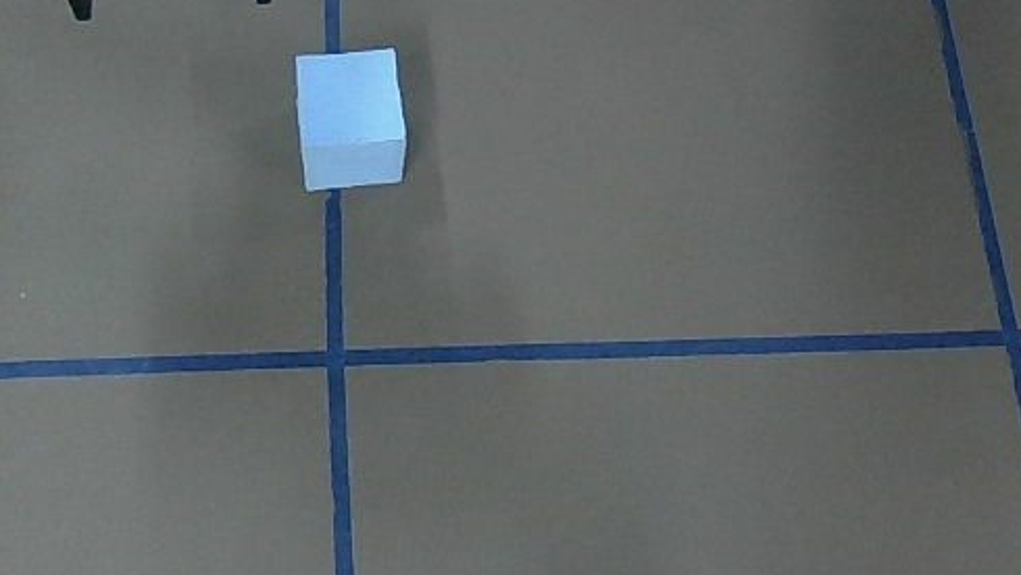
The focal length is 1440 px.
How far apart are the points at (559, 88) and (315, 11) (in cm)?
16.4
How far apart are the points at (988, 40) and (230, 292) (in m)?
0.518
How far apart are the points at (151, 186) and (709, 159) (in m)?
0.345
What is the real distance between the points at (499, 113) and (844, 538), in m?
0.323
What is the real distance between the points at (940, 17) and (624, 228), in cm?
26.9
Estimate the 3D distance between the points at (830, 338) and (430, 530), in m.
0.264
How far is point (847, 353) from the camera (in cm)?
85.0
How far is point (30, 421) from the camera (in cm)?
81.1
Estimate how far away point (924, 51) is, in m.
0.939
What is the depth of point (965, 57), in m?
0.936
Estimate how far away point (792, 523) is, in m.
0.811
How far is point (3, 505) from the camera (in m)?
0.790
